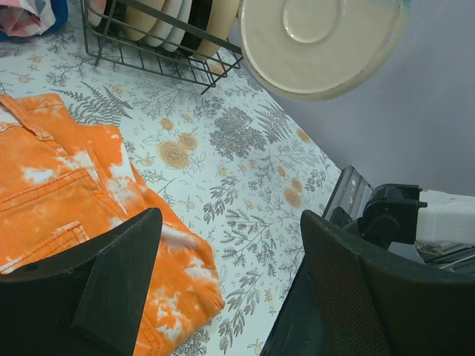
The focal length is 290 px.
Q1. tcp to the orange cloth at (71, 185) along the approach axis, how far
(Unit: cm)
A1. 7.2

Q2. Where does the plate at (310, 50) sit, left or right, with respect to the gripper?
A2. right

Q3. Tell me if the orange cloth at (71, 185) is further right than the fingers.
A3. no

